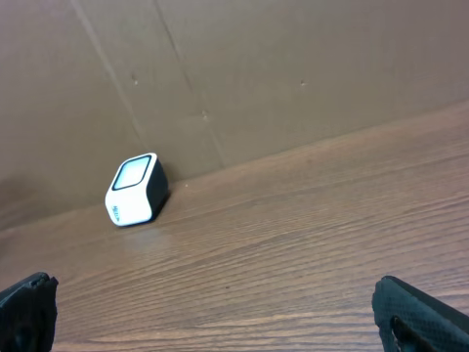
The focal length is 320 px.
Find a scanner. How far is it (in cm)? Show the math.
Location: (137, 189)
Opposite edges: (105, 201), (166, 181)
Apparent span = √((166 - 105)² + (201 - 181)²) = 64 px
Physical span ≈ 11.9 cm
Distance from the camera = focal length · physical span / apparent span = 320 · 11.9 / 64 = 59.5 cm
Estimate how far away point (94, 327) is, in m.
0.382
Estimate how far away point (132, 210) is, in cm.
56.1
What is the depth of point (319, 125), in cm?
59.2
